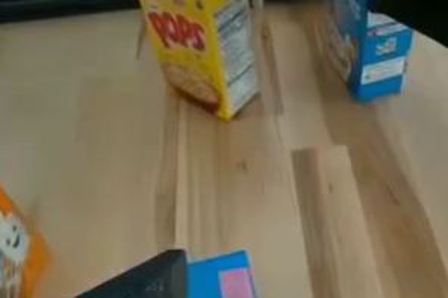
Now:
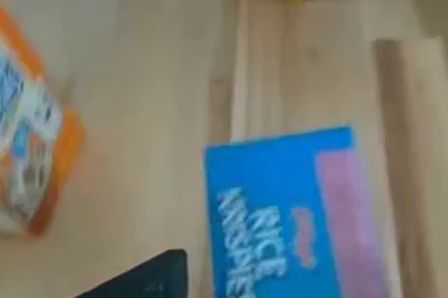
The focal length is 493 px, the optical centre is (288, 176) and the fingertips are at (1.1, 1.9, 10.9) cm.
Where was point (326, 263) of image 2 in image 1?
out of view
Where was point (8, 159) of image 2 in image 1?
out of view
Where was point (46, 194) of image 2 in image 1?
out of view
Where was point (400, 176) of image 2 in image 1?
[318, 262]
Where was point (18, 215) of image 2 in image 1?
out of view
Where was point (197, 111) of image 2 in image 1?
[146, 223]
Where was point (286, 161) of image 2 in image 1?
[200, 280]
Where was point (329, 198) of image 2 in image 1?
out of view
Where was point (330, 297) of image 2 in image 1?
out of view
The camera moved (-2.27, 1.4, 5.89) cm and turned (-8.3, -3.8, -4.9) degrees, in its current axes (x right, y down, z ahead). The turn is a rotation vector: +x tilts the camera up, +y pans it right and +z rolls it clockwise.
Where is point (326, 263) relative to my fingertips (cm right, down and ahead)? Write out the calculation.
In image 1: out of view, so can't triangulate
Depth by eye ≈ 11.7 cm
Right of the camera = (x − centre x) × depth / focal length = (326 − 288) × 11.7 / 493 = 0.9 cm
Down from the camera = (y − centre y) × depth / focal length = (263 − 176) × 11.7 / 493 = 2.1 cm
Offset = (right, down, depth) − fingertips = (0.9, 2.1, 11.7) − (1.1, 1.9, 10.9) = (-0.2, 0.2, 0.8) cm
Between the fingers? maybe
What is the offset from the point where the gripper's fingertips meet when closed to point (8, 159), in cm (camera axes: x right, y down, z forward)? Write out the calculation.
In image 1: out of view, so can't triangulate
Depth by eye ≈ 22.8 cm
Right of the camera ≈ -13.1 cm
Down from the camera ≈ -0.8 cm
Offset = (right, down, depth) − fingertips = (-13.1, -0.8, 22.8) − (1.1, 1.9, 10.9) = (-14.2, -2.7, 11.9) cm
Between the fingers? no
